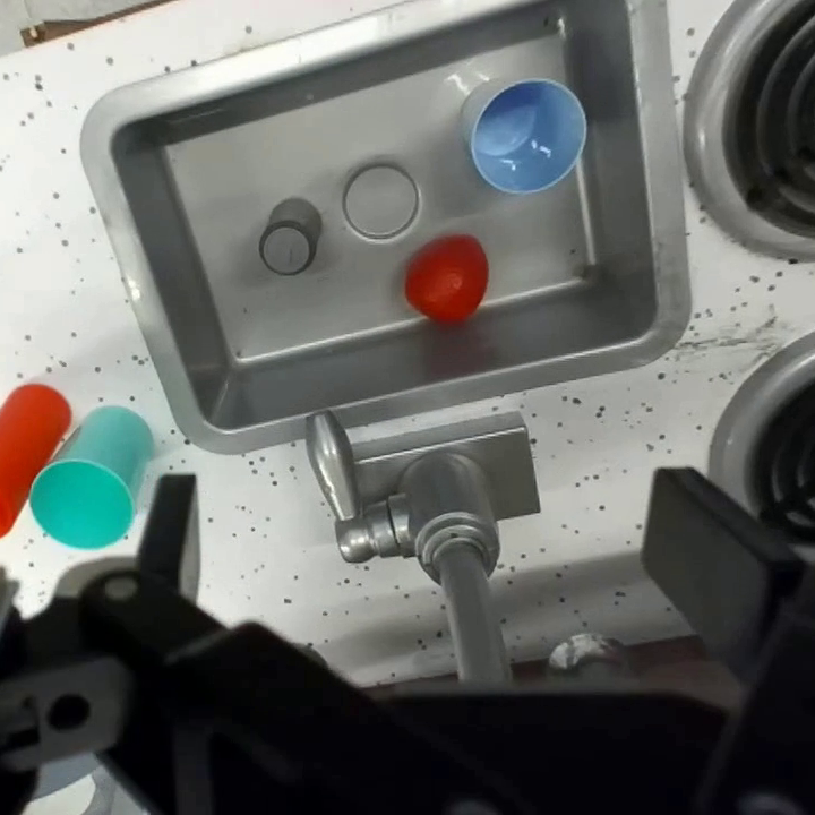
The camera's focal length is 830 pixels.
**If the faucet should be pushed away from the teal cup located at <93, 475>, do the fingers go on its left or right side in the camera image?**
left

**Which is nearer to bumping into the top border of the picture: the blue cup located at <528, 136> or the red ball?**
the blue cup

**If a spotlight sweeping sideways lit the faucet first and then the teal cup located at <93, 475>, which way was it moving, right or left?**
left

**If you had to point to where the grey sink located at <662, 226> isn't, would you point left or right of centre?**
left

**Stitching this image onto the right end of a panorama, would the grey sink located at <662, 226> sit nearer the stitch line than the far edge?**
no

